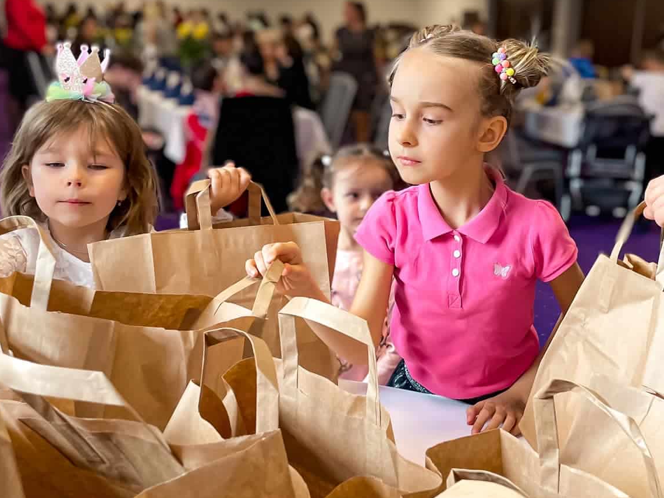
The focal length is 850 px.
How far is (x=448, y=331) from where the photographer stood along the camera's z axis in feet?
4.11

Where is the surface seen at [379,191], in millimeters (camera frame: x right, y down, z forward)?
(116, -140, 2059)

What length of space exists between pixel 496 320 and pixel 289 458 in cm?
49

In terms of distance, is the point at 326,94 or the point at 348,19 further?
the point at 348,19

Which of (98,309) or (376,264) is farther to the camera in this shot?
(376,264)

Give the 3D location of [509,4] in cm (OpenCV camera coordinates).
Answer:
(348, -480, 1622)

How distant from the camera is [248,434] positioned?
87cm

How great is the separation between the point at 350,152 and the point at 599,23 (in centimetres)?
1331

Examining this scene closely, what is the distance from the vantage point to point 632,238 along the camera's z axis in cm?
464

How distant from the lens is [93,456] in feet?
2.41

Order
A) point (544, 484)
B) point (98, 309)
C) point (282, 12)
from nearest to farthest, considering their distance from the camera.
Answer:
point (544, 484)
point (98, 309)
point (282, 12)

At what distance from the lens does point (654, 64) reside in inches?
242

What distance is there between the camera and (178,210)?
5.25m

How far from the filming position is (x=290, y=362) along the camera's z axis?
82cm

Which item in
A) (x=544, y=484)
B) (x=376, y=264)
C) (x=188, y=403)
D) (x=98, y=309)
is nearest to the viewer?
(x=544, y=484)

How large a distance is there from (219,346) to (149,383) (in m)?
0.09

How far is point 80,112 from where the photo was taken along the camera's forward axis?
146 cm

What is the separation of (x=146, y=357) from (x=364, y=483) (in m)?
0.32

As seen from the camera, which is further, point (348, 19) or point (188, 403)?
point (348, 19)

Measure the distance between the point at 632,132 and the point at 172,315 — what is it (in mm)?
4677

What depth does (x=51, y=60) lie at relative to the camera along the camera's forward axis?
275 inches

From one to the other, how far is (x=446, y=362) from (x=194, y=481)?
66cm

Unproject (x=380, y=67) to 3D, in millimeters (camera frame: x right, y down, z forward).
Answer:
(435, -1616, 7501)
